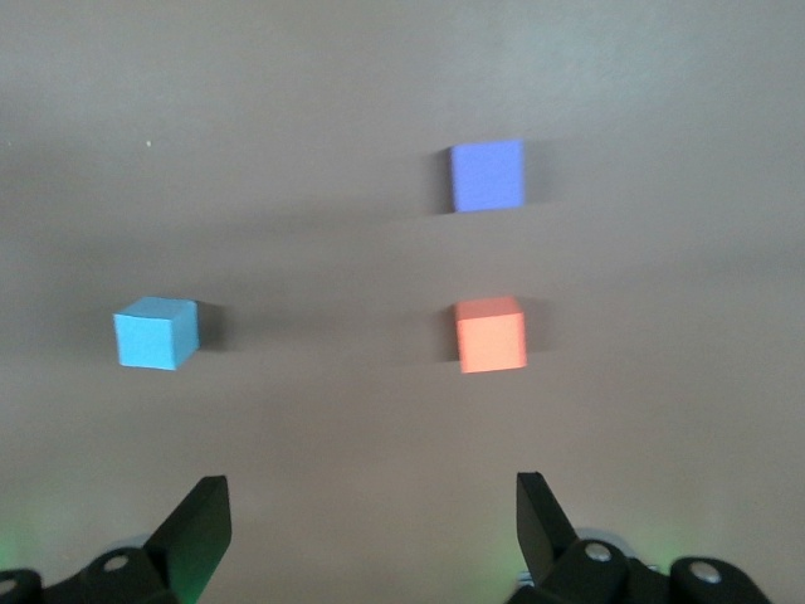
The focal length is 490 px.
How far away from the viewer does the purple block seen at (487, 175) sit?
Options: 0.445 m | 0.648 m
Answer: 0.445 m
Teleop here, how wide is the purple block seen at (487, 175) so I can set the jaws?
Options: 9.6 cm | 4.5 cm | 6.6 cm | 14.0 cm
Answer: 6.6 cm
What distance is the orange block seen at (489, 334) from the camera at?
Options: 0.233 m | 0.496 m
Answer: 0.496 m
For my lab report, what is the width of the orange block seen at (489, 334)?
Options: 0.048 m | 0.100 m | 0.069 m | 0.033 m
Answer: 0.069 m
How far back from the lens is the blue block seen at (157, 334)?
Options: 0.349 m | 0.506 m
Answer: 0.506 m
